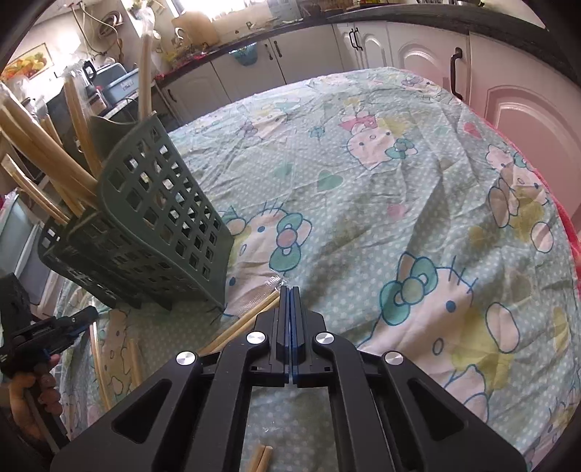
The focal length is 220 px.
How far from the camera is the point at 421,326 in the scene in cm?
10.0

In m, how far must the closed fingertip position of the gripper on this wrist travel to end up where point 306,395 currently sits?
0.058

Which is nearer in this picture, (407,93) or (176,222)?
(176,222)

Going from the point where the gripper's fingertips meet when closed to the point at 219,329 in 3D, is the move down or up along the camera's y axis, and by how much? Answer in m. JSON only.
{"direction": "down", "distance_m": 0.027}

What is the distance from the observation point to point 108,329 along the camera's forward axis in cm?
17.2

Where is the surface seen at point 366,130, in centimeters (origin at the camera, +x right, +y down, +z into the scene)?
(8.8, -12.1, 21.9)

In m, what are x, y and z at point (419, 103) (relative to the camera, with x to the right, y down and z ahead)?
(0.181, -0.186, 0.226)

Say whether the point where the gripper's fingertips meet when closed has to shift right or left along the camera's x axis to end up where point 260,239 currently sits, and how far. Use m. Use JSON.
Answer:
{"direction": "left", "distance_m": 0.024}

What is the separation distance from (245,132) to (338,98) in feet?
0.498

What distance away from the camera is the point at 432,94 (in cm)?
23.1

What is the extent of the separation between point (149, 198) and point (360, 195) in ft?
0.485

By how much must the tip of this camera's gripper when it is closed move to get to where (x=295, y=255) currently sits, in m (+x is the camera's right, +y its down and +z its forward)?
(0.004, -0.025, 0.027)

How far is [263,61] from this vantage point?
3.613 feet

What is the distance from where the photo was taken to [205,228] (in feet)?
0.508

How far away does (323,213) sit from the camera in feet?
0.557

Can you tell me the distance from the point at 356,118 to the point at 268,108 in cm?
16.7

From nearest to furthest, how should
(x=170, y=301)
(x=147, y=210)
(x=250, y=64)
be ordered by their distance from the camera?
(x=147, y=210)
(x=170, y=301)
(x=250, y=64)

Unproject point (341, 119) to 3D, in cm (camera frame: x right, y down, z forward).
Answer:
(6.7, -14.9, 24.7)

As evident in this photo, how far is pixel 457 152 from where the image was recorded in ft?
0.511

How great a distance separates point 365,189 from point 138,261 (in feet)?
0.561

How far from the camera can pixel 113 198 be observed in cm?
7.6

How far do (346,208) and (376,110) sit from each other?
0.588 feet

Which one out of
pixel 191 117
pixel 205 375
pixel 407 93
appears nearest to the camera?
pixel 205 375

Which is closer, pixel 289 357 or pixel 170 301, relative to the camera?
pixel 289 357

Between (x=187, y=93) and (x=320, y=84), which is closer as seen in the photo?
(x=320, y=84)

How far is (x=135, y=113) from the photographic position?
1.249 metres
